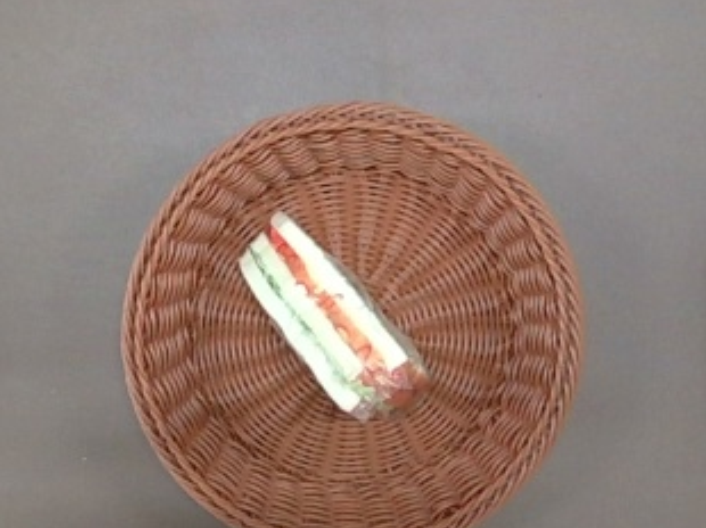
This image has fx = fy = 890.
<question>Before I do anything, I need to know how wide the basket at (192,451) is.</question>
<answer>29.4 centimeters</answer>
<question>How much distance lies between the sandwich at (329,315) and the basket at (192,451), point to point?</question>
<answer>14.7 centimeters</answer>
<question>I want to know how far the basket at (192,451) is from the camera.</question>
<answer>58.9 centimeters</answer>
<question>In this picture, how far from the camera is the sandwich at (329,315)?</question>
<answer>51.4 centimeters</answer>
